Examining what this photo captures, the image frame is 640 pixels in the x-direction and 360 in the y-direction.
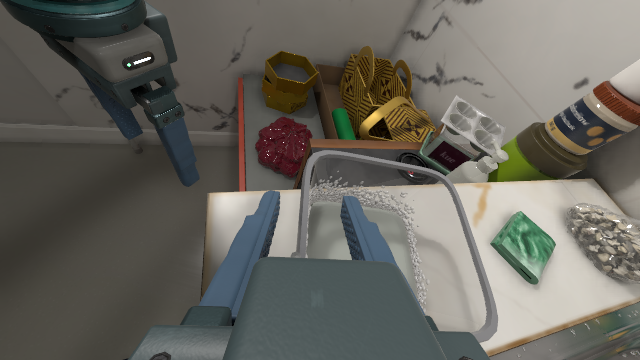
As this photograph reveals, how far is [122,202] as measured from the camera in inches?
36.02

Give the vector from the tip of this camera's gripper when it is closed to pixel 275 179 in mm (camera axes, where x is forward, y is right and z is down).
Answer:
(486, -121, -19)

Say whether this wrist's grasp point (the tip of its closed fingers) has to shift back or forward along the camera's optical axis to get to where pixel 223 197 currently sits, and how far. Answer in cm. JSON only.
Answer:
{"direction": "forward", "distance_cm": 3.7}

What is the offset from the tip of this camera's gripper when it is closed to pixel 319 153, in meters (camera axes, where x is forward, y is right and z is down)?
(0.006, 0.006, -0.038)

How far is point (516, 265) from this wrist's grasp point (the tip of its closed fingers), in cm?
24.0

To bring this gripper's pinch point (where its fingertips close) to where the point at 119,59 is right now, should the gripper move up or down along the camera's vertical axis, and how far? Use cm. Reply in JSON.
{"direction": "up", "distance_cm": 8.7}

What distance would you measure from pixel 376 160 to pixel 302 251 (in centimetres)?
9.6

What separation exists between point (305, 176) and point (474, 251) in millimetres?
132

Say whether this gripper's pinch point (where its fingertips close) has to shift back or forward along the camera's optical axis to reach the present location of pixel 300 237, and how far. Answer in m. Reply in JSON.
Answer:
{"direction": "back", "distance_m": 0.031}

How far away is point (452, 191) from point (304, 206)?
0.421 feet

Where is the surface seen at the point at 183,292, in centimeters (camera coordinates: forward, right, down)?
(81.5, -48.7, 40.1)

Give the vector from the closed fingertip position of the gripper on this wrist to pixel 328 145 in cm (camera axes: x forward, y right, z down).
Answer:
(26.6, 2.3, -8.3)

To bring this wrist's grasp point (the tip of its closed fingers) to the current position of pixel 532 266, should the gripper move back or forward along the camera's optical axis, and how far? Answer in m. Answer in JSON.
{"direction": "forward", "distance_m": 0.072}

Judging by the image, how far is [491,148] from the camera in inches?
16.54

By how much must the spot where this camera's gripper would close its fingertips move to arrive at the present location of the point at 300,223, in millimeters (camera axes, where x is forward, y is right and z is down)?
(-25, -6, 10)

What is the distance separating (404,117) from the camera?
66.4 centimetres

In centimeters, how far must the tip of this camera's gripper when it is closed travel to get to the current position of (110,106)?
22.3

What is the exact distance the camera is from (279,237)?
0.199 meters

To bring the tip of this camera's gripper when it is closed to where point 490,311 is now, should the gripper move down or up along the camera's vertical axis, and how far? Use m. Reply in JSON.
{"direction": "down", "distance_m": 0.065}

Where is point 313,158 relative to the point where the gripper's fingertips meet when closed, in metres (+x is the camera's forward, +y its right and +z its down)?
(0.002, 0.002, -0.033)
